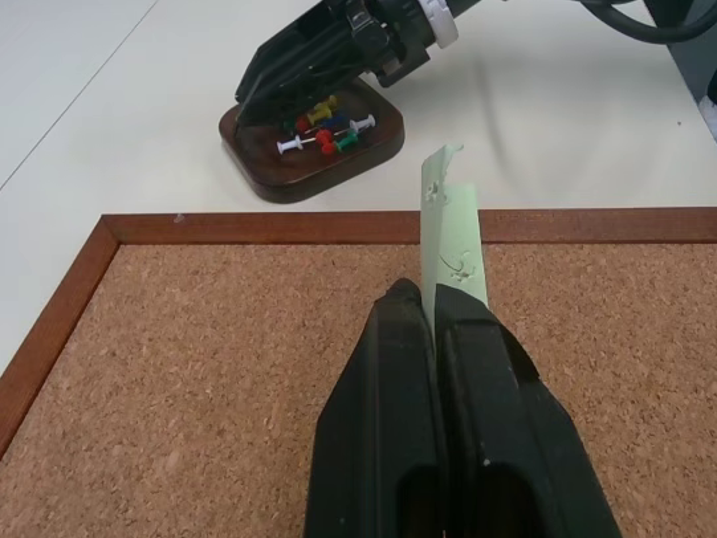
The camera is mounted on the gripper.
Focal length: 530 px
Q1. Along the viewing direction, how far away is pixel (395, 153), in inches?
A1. 10.7 in

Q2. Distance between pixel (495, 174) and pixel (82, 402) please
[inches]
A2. 7.9 in

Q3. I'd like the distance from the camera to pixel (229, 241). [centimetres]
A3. 23.8 cm

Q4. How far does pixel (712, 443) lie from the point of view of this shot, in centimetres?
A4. 15.0 cm

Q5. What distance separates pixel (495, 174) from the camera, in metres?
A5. 0.252 m

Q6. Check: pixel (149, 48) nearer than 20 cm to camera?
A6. no

